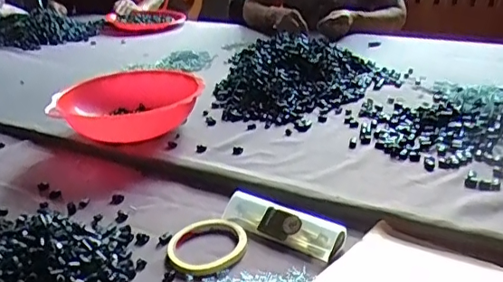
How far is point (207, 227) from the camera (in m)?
0.583
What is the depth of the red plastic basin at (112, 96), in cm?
92.2
